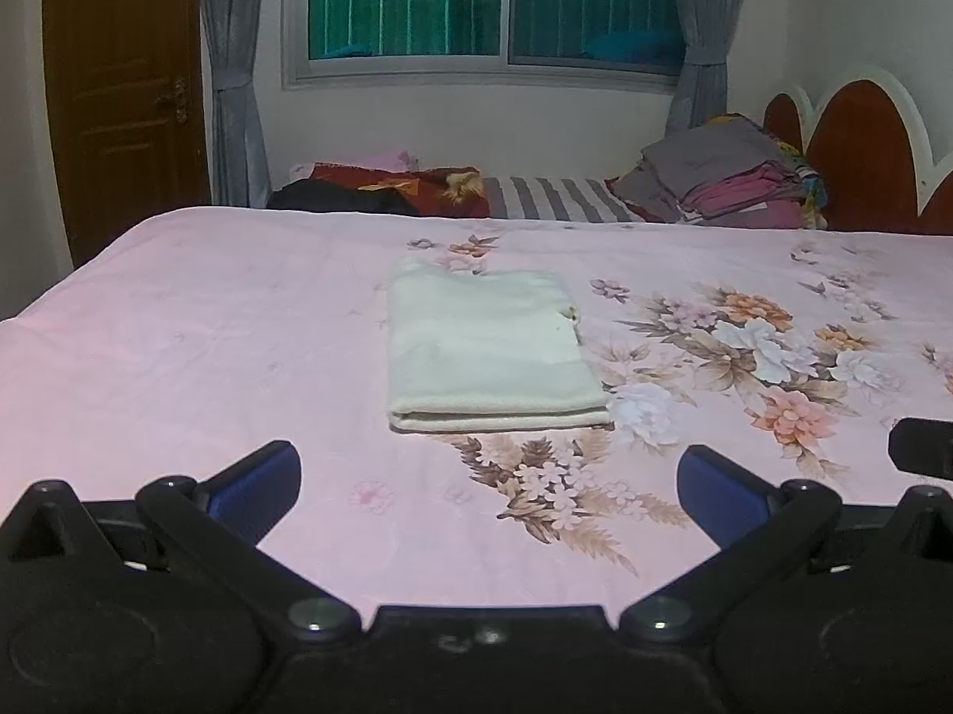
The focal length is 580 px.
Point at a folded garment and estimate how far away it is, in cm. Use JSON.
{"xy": [490, 355], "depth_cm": 46.6}
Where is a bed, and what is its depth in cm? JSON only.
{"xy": [195, 343], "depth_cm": 51.4}
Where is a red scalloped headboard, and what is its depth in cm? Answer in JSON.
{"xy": [864, 156], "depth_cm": 152.5}
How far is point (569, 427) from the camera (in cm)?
42.5
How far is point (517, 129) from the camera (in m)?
2.169
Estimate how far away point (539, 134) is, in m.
2.184
